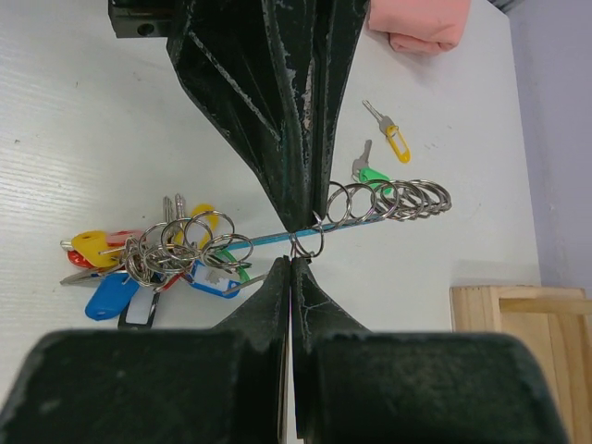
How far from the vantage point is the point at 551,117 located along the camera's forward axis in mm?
594

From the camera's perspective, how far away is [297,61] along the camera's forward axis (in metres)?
0.104

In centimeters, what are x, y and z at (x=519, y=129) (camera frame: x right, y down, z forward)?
(37.7, -15.7, 60.3)

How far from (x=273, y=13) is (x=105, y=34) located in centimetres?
24.6

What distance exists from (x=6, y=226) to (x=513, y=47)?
2.592 feet

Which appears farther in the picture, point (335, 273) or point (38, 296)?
point (335, 273)

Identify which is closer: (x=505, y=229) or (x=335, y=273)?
(x=335, y=273)

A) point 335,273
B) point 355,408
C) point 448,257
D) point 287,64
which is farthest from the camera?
point 448,257

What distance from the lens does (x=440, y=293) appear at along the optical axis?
423 millimetres

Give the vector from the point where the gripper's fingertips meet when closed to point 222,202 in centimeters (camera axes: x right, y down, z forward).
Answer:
(-5.9, -3.4, 15.1)

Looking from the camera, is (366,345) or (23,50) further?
(23,50)

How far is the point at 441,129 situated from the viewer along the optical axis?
485 millimetres

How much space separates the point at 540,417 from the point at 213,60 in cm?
12.7

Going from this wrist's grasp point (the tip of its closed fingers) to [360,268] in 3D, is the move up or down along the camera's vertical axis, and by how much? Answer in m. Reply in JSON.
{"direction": "down", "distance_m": 0.029}

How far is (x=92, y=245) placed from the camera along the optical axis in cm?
23.0

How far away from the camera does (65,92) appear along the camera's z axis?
0.253 meters

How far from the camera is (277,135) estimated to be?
0.123m

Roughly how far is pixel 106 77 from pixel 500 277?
1.693ft

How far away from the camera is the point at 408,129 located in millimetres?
447

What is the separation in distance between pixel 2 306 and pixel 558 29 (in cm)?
82.4

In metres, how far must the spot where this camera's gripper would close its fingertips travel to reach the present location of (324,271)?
0.196

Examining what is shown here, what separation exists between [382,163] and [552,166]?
1.194 ft

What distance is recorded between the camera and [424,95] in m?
0.477

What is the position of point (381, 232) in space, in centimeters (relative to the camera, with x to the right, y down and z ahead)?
(9.3, 1.0, 39.1)

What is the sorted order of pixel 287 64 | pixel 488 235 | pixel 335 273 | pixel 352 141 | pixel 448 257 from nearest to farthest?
pixel 287 64, pixel 335 273, pixel 352 141, pixel 448 257, pixel 488 235

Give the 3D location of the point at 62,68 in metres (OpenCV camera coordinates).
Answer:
(-0.166, -0.110, 0.255)

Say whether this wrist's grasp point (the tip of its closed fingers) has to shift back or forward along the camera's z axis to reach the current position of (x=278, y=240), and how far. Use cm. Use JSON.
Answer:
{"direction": "forward", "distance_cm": 17.1}
